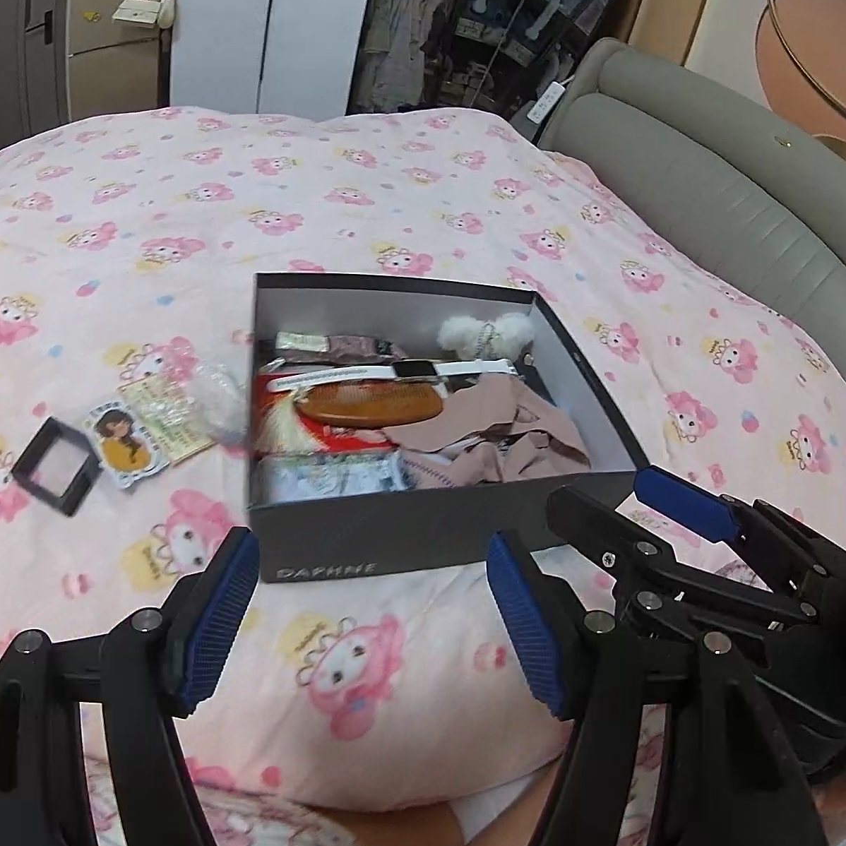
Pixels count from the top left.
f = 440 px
- Please tell me the depth of the pink patterned duvet near [160, 211] as seen from the camera. I need it in mm.
- 568 millimeters
- Depth reading at the white smartwatch near [414, 371] (mm)?
- 399 millimeters
- Please tell me how long the wooden comb near [372, 405] is. I need it in mm.
- 128 millimeters
- Say the depth of the wooden comb near [372, 405]. I need it in mm.
- 364 millimeters
- Which is closer to where the photo was taken from, the dark grey shoebox near [407, 536] or the cartoon girl card near [125, 444]?
- The dark grey shoebox
- Please compare the white fluffy keychain near [485, 332] and the small black square case near [56, 465] and say which is nearer to the camera.
- The small black square case
